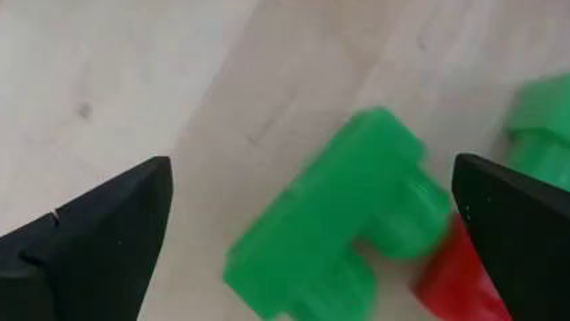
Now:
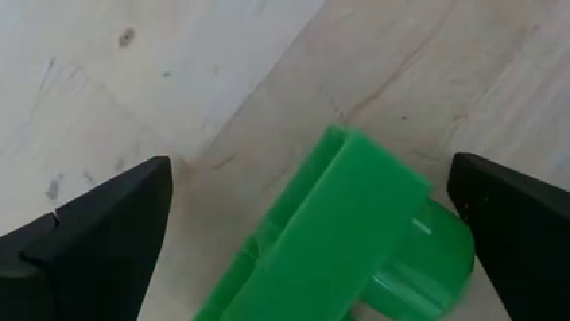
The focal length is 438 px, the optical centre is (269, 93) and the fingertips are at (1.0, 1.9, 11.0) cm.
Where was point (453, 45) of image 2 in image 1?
[324, 77]
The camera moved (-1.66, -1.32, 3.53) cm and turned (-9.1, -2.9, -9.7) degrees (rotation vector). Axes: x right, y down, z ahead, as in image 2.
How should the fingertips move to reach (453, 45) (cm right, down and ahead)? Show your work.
Same point in image 1: (324, 77)
Lens distortion: small
With the camera's turn undone = (324, 77) rotated by (9.1, 2.9, 9.7) degrees = (356, 18)
Shift in x = 356 − 453 = -97 px
Pixels from centre = 356 − 269 = 87 px
Depth = (focal length × move right − pixels from centre × move ahead) ÷ shift = (438 × (-1.66) − 87 × 3.53) ÷ (-97) = (-727.08 − 307.11) ÷ (-97) = -1034.19 ÷ (-97) = 10.7 cm
Right of the camera = (x − centre x) × depth ÷ focal length = (453 − 269) × 10.7 ÷ 438 = 4.5 cm
Down from the camera = (y − centre y) × depth ÷ focal length = (45 − 93) × 10.7 ÷ 438 = -1.2 cm
From the fingertips = (right, down, depth) − fingertips = (4.5, -1.2, 10.7) − (1.0, 1.9, 11.0) = (3.5, -3.1, -0.3) cm
Would closing now pinch that exact spot? no
